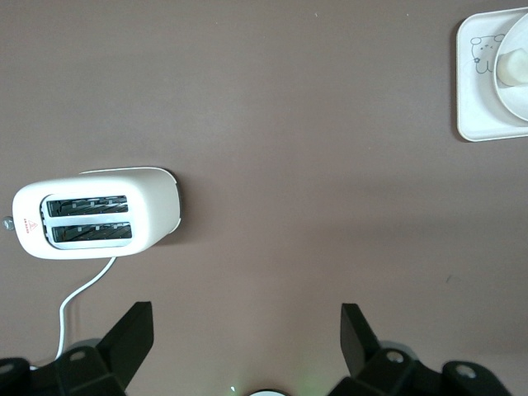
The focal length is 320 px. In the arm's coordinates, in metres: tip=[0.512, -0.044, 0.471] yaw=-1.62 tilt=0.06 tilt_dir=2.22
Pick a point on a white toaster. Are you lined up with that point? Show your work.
White toaster: pixel (95, 214)
Where the gripper would land: (272, 202)
Error right in the image: about -0.274 m
Error up in the image: about 0.006 m (measured parallel to the ground, though from here the point appears below the landing spot)
Image right, in the arm's axes = (cos(yaw), sin(yaw)) = (cos(-1.62), sin(-1.62)) = (-0.049, -0.999)
Image up, in the arm's axes = (-sin(yaw), cos(yaw)) = (0.999, -0.049)
Move = error right * image right + error up * image up = -0.274 * (-0.049, -0.999) + 0.006 * (0.999, -0.049) = (0.019, 0.273) m
Target = tip + move = (0.512, -0.044) + (0.019, 0.273) = (0.531, 0.229) m
Distance to move = sqrt(0.019^2 + 0.273^2) = 0.274 m
Lined up (within 0.02 m)? 0.274 >= 0.02, so no
